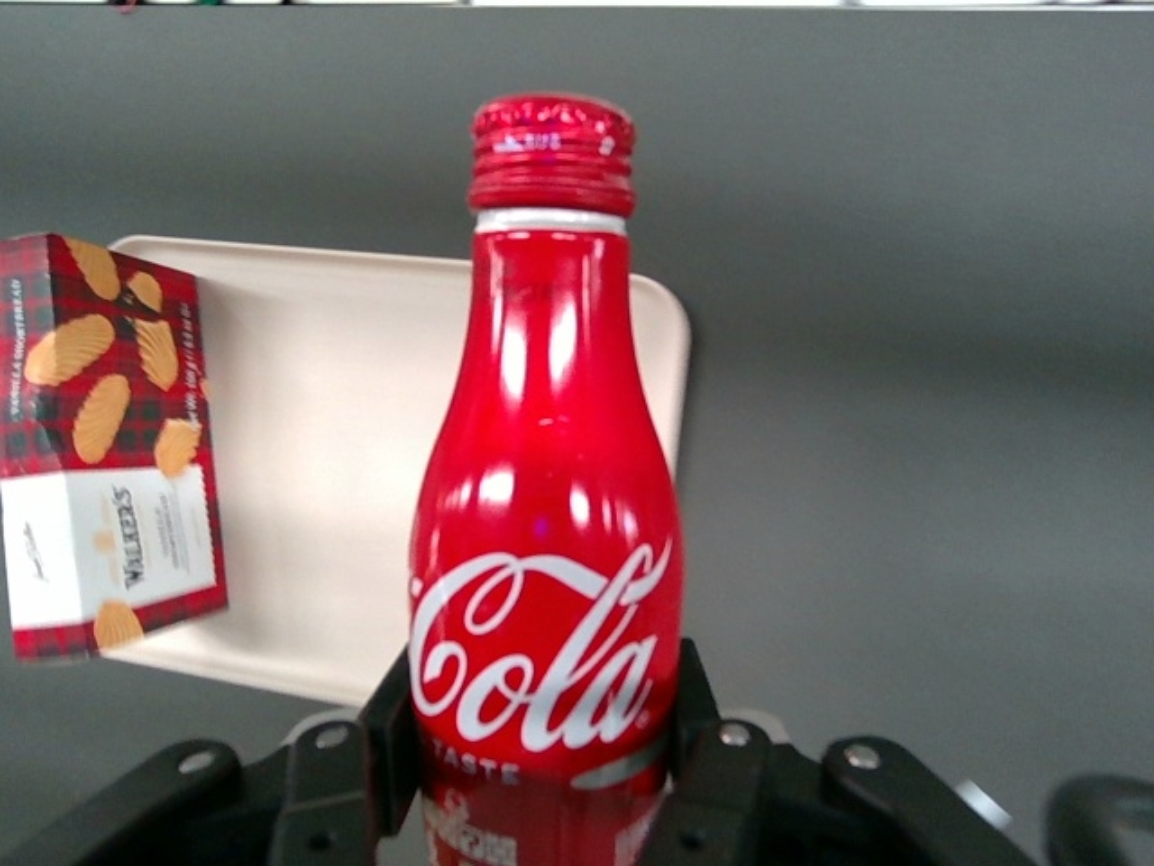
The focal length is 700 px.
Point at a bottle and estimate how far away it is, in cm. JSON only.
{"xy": [545, 524], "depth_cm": 10.8}
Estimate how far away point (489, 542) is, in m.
0.109
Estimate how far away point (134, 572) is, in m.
0.360
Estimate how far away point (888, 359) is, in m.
0.381
